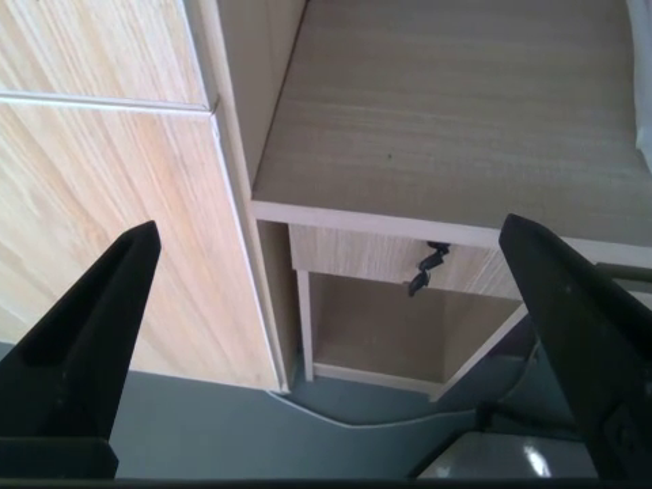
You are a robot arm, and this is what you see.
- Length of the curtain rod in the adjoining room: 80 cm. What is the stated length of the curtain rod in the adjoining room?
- The stated length of the curtain rod is 80 cm.
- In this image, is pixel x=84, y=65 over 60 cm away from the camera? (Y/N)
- N
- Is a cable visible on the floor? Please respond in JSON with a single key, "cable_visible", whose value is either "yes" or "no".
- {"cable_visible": "yes"}
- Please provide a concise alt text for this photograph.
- A gripper's dark fingers frame a view of light wood-grain furniture with a drawer and an open compartment.
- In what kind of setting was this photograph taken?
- The photograph shows an indoor setting with wood-grain furniture standing on a grey floor.
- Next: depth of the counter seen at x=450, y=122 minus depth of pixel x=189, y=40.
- 20.5 cm
